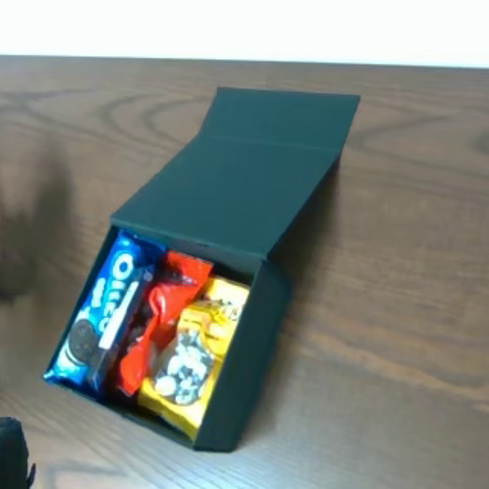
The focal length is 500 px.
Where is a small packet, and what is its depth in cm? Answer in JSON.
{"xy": [98, 330], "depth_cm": 50.3}
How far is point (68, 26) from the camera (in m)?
0.771
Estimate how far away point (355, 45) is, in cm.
58.6
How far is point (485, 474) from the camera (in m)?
0.404
